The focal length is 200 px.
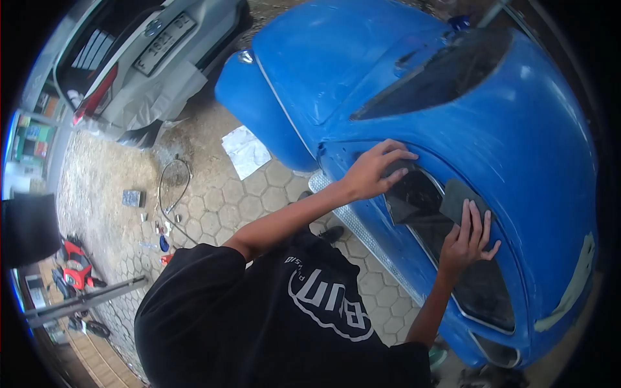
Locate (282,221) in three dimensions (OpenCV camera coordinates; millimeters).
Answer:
(-47, 35, 354)

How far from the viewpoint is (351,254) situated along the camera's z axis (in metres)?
1.462

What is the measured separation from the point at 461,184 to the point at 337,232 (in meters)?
1.185

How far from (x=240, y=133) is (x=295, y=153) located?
0.805m

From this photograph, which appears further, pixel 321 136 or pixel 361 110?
pixel 321 136

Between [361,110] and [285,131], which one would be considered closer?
[361,110]

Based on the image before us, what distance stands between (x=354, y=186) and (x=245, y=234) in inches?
8.41

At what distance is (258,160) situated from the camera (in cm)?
150.2

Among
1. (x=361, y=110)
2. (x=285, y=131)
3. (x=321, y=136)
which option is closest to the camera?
(x=361, y=110)

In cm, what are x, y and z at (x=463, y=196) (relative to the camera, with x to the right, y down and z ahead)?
(26.8, -1.0, 26.7)

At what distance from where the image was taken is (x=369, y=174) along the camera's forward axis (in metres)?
0.319

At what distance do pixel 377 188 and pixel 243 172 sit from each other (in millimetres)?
1373

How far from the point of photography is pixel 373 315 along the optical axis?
1.433 m

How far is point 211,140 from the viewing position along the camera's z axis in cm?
156.1

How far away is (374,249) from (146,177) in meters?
2.238

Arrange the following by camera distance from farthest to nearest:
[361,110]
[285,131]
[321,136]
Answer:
[285,131], [321,136], [361,110]

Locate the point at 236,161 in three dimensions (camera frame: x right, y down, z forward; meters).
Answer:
(-0.591, -0.331, 1.532)

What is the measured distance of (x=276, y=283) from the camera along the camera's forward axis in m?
0.256

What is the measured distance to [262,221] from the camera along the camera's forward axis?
0.355 m

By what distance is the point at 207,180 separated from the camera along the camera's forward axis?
5.043 ft

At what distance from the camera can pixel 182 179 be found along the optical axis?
1592 millimetres

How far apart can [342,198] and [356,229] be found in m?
0.944
